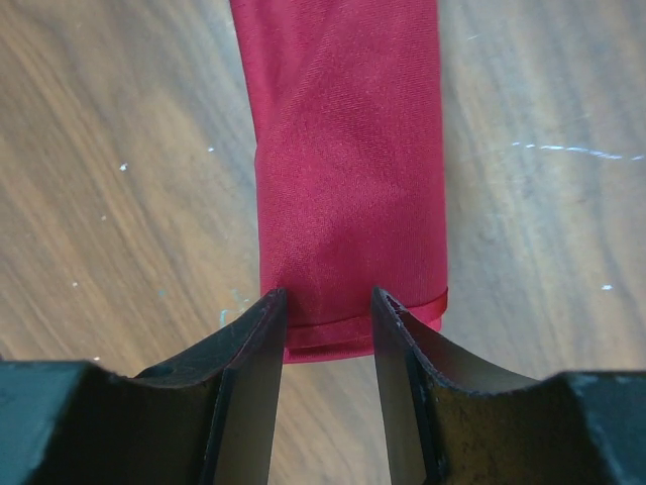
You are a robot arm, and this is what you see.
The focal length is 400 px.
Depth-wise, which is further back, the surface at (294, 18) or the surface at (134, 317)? Farther: the surface at (134, 317)
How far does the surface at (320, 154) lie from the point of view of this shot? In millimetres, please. Maybe 140 millimetres.
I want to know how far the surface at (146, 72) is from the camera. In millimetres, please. Roughly 168 millimetres.
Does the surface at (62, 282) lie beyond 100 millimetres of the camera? Yes
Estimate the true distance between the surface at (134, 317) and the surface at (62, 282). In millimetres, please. roughly 46 millimetres
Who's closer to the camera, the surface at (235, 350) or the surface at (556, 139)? The surface at (235, 350) is in front.
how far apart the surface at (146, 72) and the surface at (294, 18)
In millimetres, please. My estimate is 72 millimetres.
